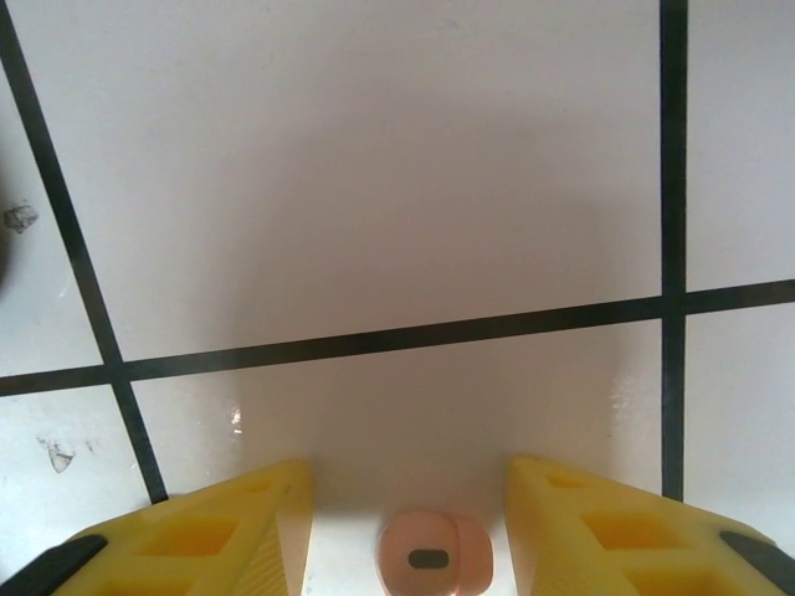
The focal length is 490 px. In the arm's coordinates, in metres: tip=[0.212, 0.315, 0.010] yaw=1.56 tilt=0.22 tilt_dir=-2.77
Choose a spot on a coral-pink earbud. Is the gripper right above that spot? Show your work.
Coral-pink earbud: at (435, 561)
Spot straight below the gripper: (408, 481)
Gap right in the image ~ 0.005 m
Gap up in the image ~ -0.008 m
Image right, in the arm's axes = (cos(yaw), sin(yaw)) = (cos(1.56), sin(1.56)) = (0.011, 1.000)
Image up, in the arm's axes = (-sin(yaw), cos(yaw)) = (-1.000, 0.011)
Move = gap right * image right + gap up * image up = 0.005 * (0.011, 1.000) + (-0.008) * (-1.000, 0.011) = (0.008, 0.005) m
Target = tip + move = (0.212, 0.315) + (0.008, 0.005) = (0.220, 0.320) m
Distance to move = sqrt(0.008**2 + 0.005**2) = 0.009 m
Lined up (within 0.02 m)? 0.009 < 0.02, so yes
